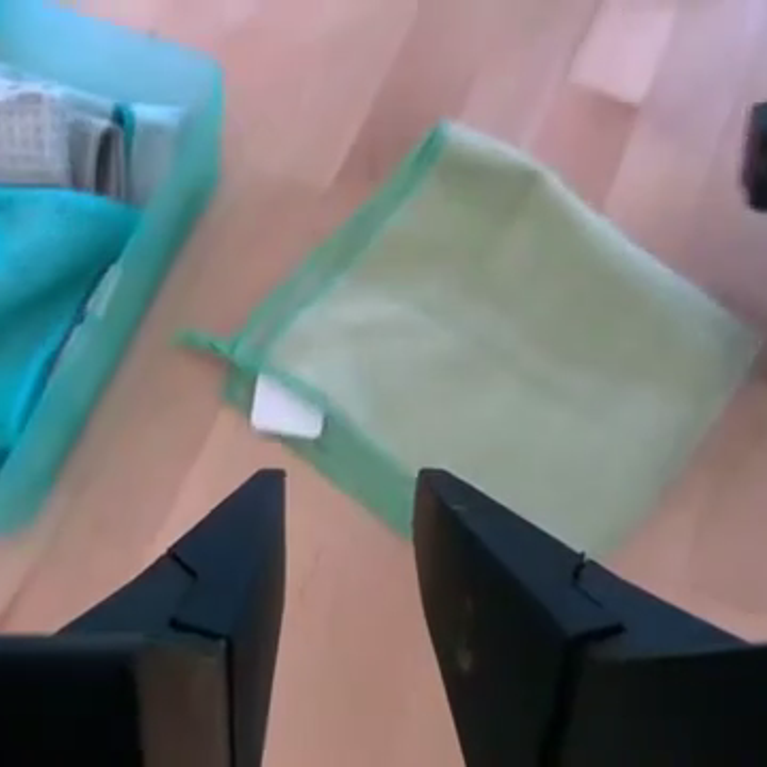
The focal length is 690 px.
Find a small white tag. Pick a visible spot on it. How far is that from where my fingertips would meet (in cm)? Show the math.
Where the fingertips would meet: pixel (352, 510), depth ≈ 11.0 cm
Small white tag: pixel (284, 416), depth ≈ 34.9 cm
Ahead = object depth - fingertip depth = 34.9 - 11.0 = 23.9 cm
Right of the fingertips ≈ -1.2 cm
Down from the fingertips ≈ -0.6 cm
Distance = √(ahead² + right² + down²) = √(23.9² + (-1.2)² + (-0.6)²) = 23.9 cm
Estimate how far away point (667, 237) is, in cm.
36.9
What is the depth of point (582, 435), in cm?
34.2
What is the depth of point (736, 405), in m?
0.34
